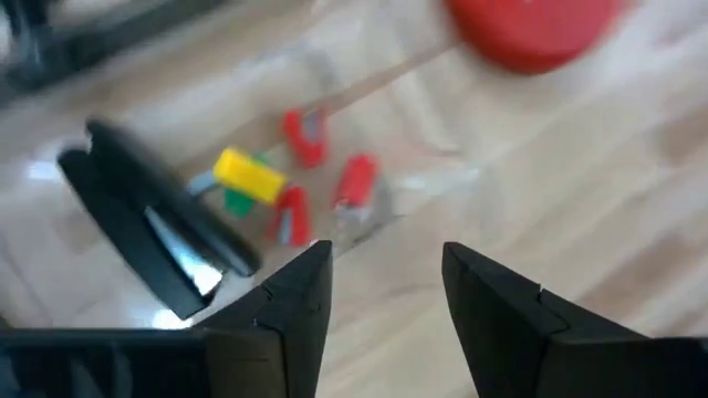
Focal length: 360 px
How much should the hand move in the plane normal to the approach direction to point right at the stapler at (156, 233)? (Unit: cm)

12.3 cm to the left, 3.0 cm down.

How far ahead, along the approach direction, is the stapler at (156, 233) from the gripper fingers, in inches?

Roughly 3.3 in.

